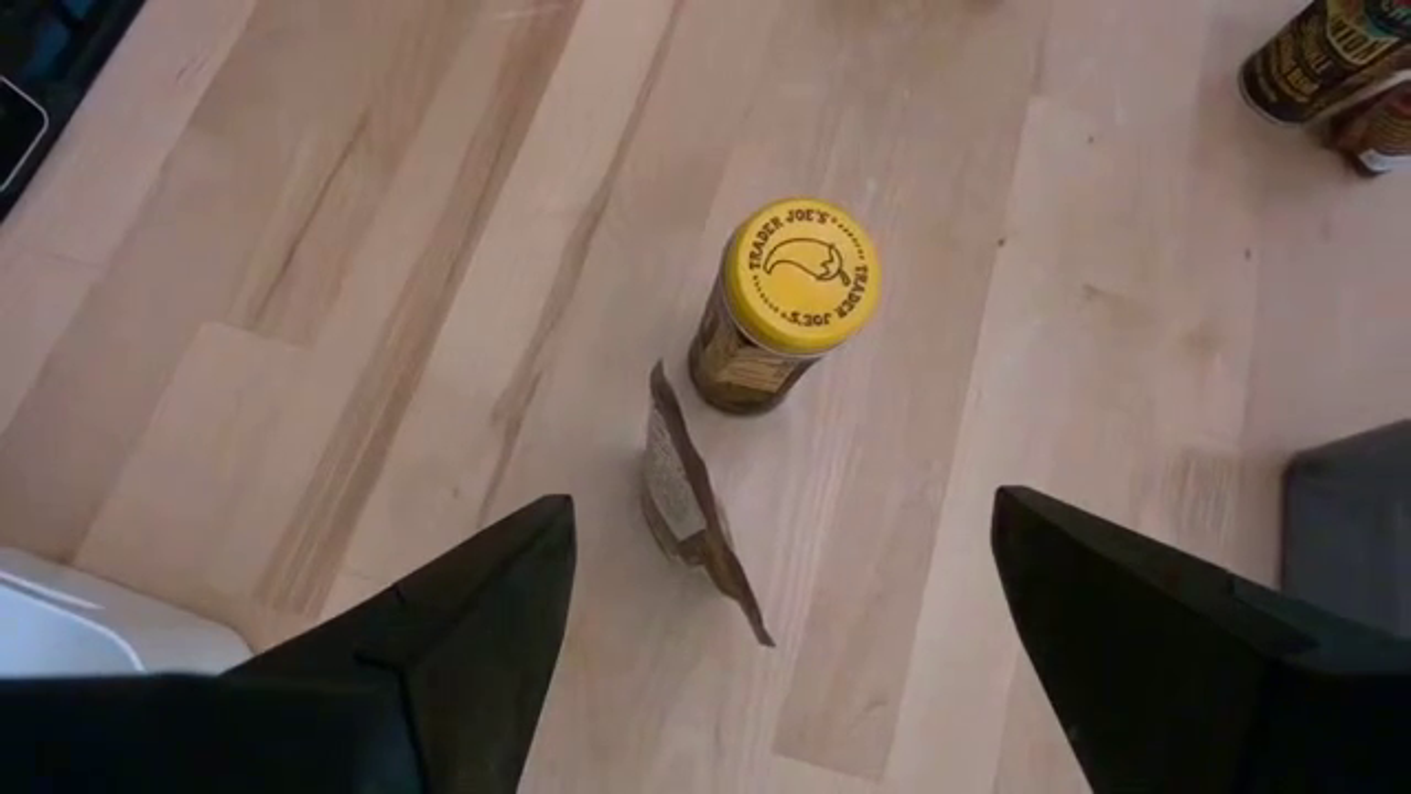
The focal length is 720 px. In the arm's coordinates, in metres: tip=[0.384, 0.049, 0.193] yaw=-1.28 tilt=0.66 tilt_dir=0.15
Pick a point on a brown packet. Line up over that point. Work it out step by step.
Brown packet: at (677, 464)
Going straight down, the gripper lands at: (703, 569)
Offset right in the image ≈ -0.009 m
Offset up in the image ≈ 0.028 m
Image right, in the arm's axes = (cos(yaw), sin(yaw)) = (cos(-1.28), sin(-1.28)) = (0.287, -0.958)
Image up, in the arm's axes = (-sin(yaw), cos(yaw)) = (0.958, 0.287)
Move = offset right × image right + offset up × image up = -0.009 × (0.287, -0.958) + 0.028 × (0.958, 0.287) = (0.024, 0.017) m
New position = tip + move = (0.384, 0.049) + (0.024, 0.017) = (0.408, 0.066) m
Length of the move = √(0.024² + 0.017²) = 0.029 m
Already lined up (within 0.02 m)? 0.029 ≥ 0.02, so no
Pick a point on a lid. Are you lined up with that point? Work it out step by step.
Lid: at (801, 256)
Going straight down, the gripper lands at: (703, 569)
Offset right in the image ≈ 0.028 m
Offset up in the image ≈ 0.092 m
Image right, in the arm's axes = (cos(yaw), sin(yaw)) = (cos(-1.28), sin(-1.28)) = (0.287, -0.958)
Image up, in the arm's axes = (-sin(yaw), cos(yaw)) = (0.958, 0.287)
Move = offset right × image right + offset up × image up = 0.028 × (0.287, -0.958) + 0.092 × (0.958, 0.287) = (0.096, 0.000) m
New position = tip + move = (0.384, 0.049) + (0.096, 0.000) = (0.480, 0.049) m
Length of the move = √(0.096² + 0.000²) = 0.096 m
Lined up (within 0.02 m)? 0.096 ≥ 0.02, so no
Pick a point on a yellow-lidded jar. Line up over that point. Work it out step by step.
Yellow-lidded jar: at (790, 307)
Going straight down, the gripper lands at: (703, 569)
Offset right in the image ≈ 0.024 m
Offset up in the image ≈ 0.075 m
Image right, in the arm's axes = (cos(yaw), sin(yaw)) = (cos(-1.28), sin(-1.28)) = (0.287, -0.958)
Image up, in the arm's axes = (-sin(yaw), cos(yaw)) = (0.958, 0.287)
Move = offset right × image right + offset up × image up = 0.024 × (0.287, -0.958) + 0.075 × (0.958, 0.287) = (0.079, -0.001) m
New position = tip + move = (0.384, 0.049) + (0.079, -0.001) = (0.463, 0.048) m
Length of the move = √(0.079² + (-0.001)²) = 0.079 m
Already lined up (within 0.02 m)? 0.079 ≥ 0.02, so no
